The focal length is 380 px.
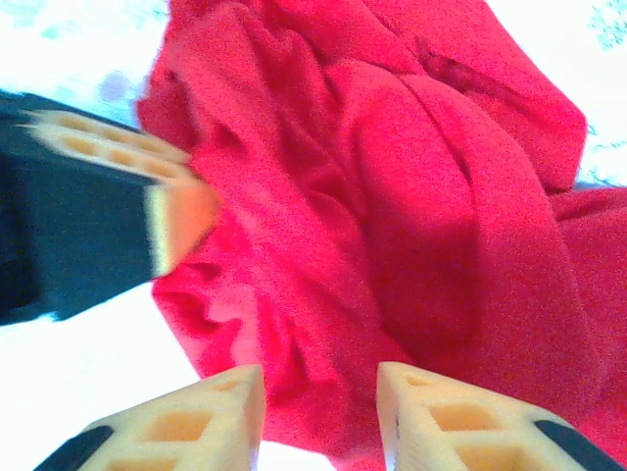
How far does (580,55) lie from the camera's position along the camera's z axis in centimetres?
21.9

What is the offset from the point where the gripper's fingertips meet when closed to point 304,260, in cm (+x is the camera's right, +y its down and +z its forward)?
(-0.5, -2.7, 4.2)

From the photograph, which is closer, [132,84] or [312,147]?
[312,147]

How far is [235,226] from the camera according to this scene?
0.485 ft

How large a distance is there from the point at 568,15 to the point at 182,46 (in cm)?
22.4

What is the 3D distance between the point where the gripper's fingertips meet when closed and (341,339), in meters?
0.048

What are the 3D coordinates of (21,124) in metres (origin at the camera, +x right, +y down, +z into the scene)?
(-0.084, -0.032, 0.108)

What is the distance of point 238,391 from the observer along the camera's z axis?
0.077 m

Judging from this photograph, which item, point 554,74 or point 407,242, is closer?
point 407,242

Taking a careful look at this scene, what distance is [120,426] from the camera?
0.211 ft

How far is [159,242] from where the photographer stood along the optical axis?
4.89 inches

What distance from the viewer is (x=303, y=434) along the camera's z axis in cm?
13.9

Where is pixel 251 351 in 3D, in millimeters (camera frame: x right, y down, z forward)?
(-27, 49, 161)

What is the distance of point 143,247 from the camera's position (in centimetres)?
12.2

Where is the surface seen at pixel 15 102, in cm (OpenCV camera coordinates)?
(-9.4, -4.1, 11.7)

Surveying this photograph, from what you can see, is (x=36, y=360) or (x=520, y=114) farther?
(x=36, y=360)

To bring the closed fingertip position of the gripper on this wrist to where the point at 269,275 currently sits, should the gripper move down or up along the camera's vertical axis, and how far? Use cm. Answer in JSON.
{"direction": "up", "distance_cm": 2.1}

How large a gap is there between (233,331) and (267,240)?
0.054 m

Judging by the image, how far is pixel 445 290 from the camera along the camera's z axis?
0.154 m

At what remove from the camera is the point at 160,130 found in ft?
0.670

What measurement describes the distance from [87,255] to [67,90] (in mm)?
313

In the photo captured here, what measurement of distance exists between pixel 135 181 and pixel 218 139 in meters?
0.038

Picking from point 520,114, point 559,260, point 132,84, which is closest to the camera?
point 559,260

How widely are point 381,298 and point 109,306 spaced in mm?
208

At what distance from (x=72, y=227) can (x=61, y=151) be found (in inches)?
0.83

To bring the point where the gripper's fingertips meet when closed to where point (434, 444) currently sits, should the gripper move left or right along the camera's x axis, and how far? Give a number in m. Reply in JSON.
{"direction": "right", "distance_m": 0.017}

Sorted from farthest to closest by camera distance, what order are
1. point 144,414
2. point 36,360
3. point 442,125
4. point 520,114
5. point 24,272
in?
point 36,360, point 520,114, point 442,125, point 24,272, point 144,414
